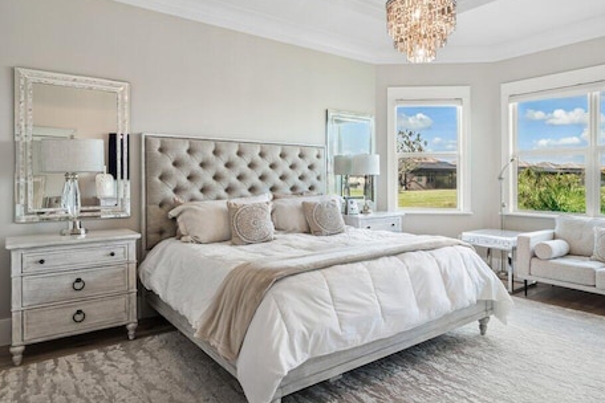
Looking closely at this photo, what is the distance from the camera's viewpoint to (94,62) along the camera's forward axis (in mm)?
3568

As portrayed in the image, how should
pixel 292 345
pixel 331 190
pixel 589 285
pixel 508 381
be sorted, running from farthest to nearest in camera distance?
1. pixel 331 190
2. pixel 589 285
3. pixel 508 381
4. pixel 292 345

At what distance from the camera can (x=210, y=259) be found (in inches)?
112

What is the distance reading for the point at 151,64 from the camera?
383cm

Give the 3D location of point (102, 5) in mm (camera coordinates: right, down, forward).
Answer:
(-1617, -1597, 3590)

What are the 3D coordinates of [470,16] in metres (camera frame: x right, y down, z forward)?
(1.70, -1.87, 4.23)

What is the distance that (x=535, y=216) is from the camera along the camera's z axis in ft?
16.2

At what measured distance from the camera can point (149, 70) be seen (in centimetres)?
382

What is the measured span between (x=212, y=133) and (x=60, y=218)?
4.82 feet

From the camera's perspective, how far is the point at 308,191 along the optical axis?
478 centimetres

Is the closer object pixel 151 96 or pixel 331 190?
pixel 151 96

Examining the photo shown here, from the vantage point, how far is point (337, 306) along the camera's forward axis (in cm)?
233

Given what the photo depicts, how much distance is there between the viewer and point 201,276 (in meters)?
2.80

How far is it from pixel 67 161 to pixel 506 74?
4.80 metres

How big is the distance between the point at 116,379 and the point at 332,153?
3.22 meters

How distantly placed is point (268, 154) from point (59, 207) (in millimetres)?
1910

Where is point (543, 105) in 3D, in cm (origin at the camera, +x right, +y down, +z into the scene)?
(287, -114, 494)

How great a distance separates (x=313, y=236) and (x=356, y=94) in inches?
90.6

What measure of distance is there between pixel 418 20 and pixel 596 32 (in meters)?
2.91

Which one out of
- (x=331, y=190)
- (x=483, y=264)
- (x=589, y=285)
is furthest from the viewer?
(x=331, y=190)

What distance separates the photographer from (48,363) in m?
2.97

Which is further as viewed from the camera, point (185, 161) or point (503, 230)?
point (503, 230)

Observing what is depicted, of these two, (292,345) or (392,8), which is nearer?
(292,345)
